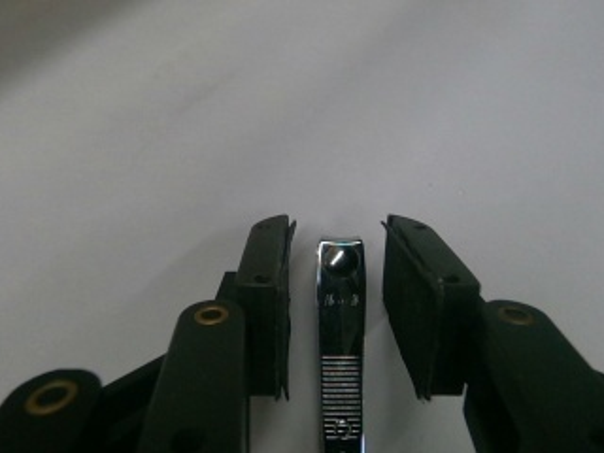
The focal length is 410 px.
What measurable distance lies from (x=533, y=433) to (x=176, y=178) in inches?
4.18

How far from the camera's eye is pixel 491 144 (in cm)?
13.6

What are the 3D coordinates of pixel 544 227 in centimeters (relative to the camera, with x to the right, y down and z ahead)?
(7.3, 0.0, 12.5)

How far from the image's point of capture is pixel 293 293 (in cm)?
11.2

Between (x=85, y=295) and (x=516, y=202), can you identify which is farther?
(x=516, y=202)

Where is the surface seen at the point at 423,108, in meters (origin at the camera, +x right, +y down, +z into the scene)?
(0.041, -0.040, 0.140)

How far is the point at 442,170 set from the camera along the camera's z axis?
0.131 meters

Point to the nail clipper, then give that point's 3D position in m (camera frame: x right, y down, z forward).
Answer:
(340, 348), at (0.009, 0.030, 0.100)

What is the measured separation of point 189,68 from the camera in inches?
5.52

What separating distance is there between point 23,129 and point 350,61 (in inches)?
4.34

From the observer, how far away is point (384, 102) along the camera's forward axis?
0.459 feet

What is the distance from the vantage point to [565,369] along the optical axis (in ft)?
0.189

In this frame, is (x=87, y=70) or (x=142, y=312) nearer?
(x=142, y=312)

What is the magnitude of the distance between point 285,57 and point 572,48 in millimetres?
109

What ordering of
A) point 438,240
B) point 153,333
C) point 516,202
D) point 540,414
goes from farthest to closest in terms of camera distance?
1. point 516,202
2. point 153,333
3. point 438,240
4. point 540,414

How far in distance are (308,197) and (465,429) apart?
0.241 ft

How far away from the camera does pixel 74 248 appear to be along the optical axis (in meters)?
0.112

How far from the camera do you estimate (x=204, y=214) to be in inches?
4.68
